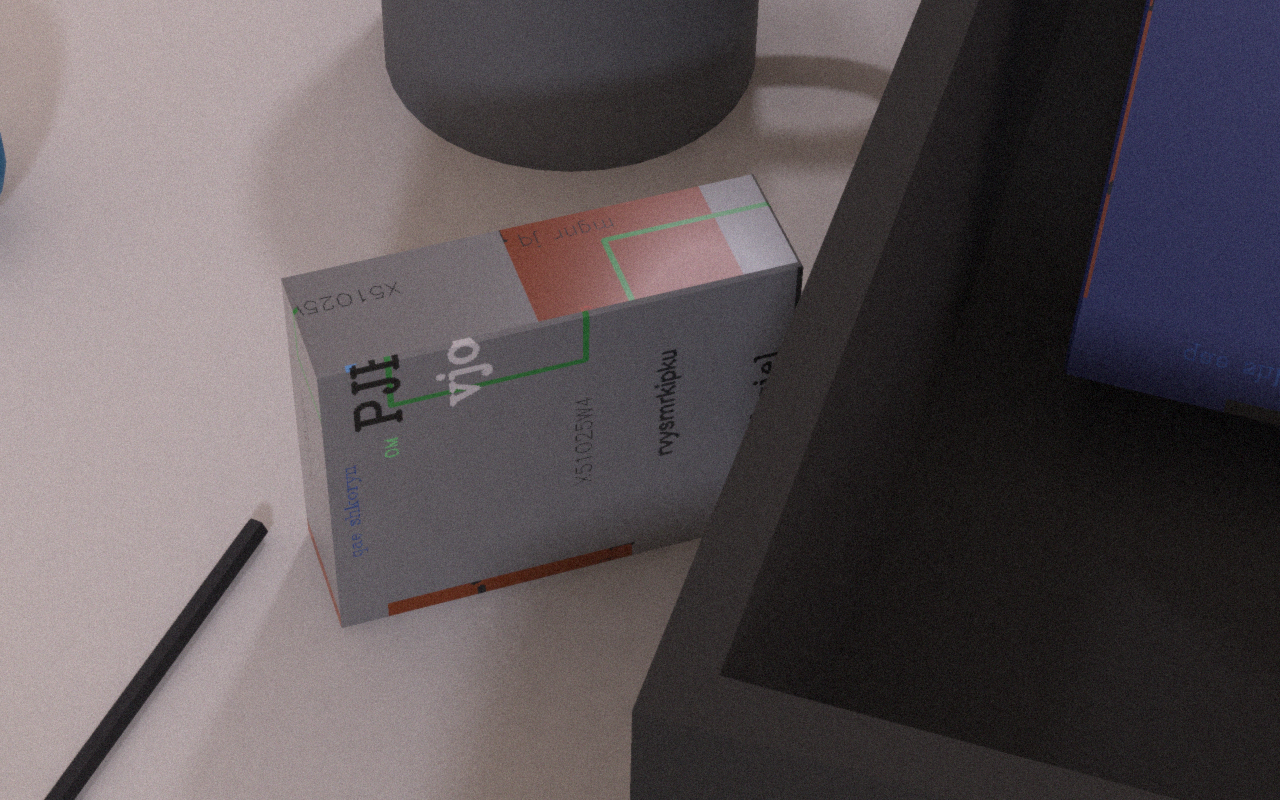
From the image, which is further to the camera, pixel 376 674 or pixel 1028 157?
pixel 1028 157

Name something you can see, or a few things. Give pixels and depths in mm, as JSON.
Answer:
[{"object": "box", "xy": [532, 393], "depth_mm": 518}]

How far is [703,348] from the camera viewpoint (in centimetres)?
52.5

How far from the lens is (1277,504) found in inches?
22.53

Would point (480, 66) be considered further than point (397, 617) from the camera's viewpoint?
Yes

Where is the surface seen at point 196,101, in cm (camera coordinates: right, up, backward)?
(-10.4, 7.0, -65.5)

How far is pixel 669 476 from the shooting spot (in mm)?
549

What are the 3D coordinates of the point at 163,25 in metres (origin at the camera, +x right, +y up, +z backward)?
(-0.115, 0.090, -0.674)

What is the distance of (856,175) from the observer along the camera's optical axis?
465 mm

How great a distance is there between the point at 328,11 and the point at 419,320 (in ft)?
0.63

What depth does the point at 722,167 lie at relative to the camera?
643 mm

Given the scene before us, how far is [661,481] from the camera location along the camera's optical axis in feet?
1.80

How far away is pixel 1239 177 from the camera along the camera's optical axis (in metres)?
0.54

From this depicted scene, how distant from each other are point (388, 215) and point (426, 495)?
0.12 meters

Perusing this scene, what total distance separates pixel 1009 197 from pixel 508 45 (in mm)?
118

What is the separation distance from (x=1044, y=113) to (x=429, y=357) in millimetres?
209

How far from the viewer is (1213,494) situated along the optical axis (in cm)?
57.4

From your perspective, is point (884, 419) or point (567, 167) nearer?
point (884, 419)
